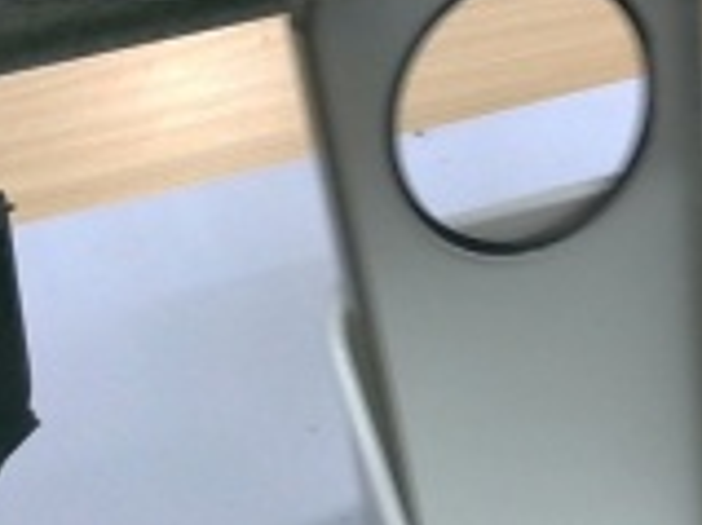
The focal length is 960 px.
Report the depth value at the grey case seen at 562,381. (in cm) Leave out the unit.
19.1

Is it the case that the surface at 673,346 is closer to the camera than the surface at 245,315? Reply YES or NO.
YES

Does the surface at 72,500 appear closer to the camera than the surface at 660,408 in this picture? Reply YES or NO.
NO

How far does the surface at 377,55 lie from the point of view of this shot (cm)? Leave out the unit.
14.6

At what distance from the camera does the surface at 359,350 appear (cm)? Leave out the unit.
16.8

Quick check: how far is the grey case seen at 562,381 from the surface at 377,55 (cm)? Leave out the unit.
8.1

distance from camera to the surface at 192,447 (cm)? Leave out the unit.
26.6

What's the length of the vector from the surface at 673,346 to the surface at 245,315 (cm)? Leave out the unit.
13.3

